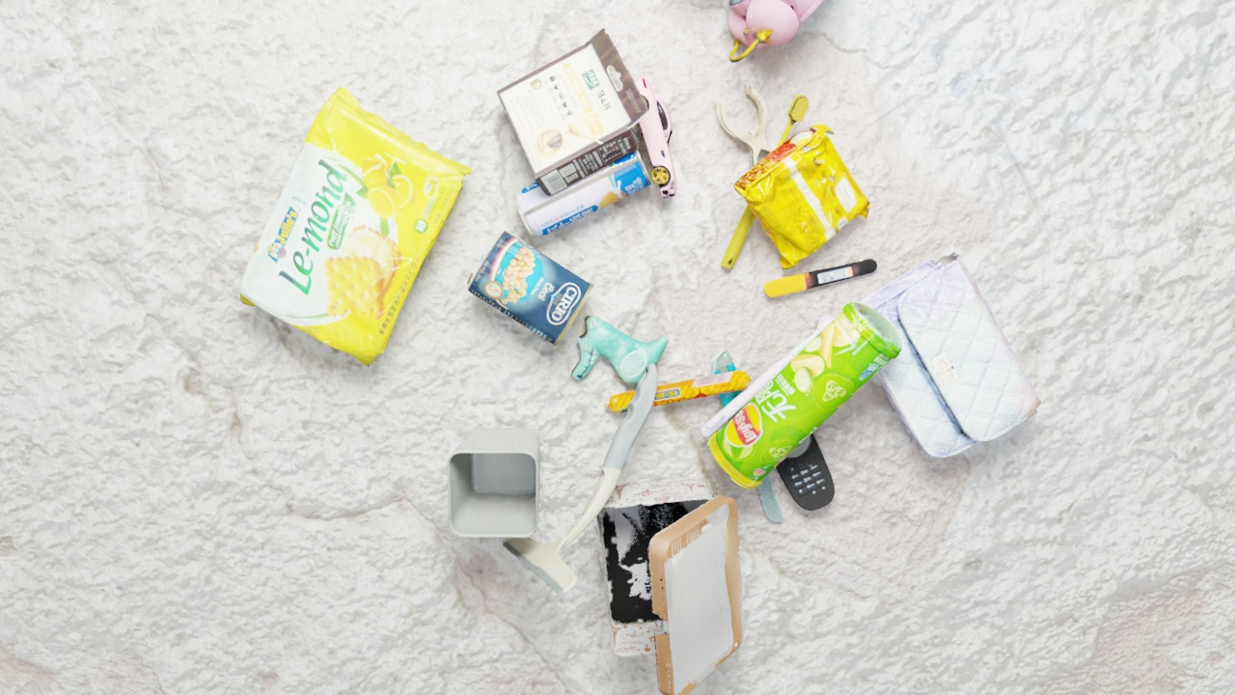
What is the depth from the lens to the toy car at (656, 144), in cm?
89.5
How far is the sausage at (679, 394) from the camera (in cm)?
95.6
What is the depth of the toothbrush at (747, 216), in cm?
90.4
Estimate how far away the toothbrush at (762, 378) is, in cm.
95.4
